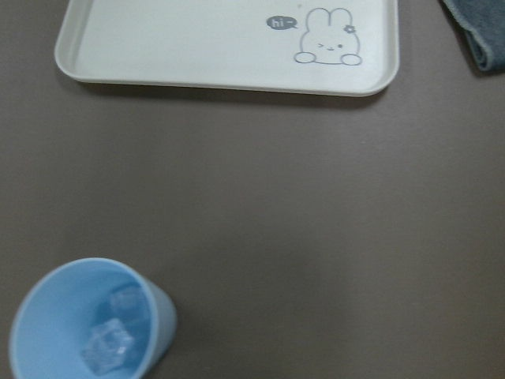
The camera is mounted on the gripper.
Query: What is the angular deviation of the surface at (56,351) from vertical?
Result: Approximately 11 deg
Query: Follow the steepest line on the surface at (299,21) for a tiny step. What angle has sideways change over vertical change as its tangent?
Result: Approximately 90 deg
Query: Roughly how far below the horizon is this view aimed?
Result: Approximately 73 deg
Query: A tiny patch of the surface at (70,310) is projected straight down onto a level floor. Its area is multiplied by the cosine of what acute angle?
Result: Approximately 80 deg
